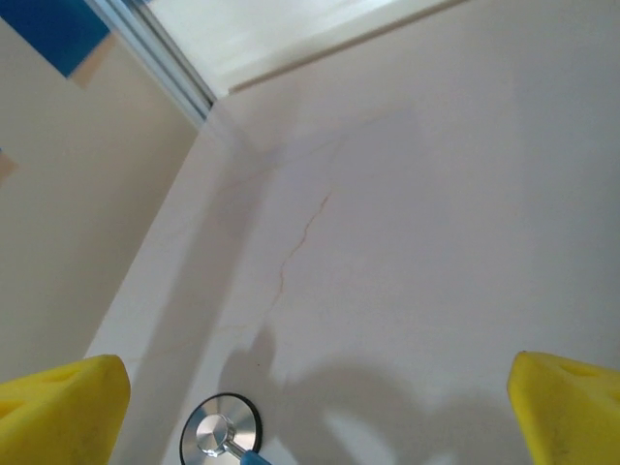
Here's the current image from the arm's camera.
### distance from point (76,264) to point (469,181) (cm)?
It comes to 36.9 cm.

### What's the z-distance of point (469,181) from the camera (cm)?
23.9 cm or so.

### How far back from the lens is point (201,445) (cm)?
Roughly 19.8 cm from the viewpoint.

### Is point (76,264) less than 20 cm away from where the picture was taken? (yes/no)
no

### Between point (201,445) and point (490,434), how far is it (cm)?
Approximately 14.1 cm.

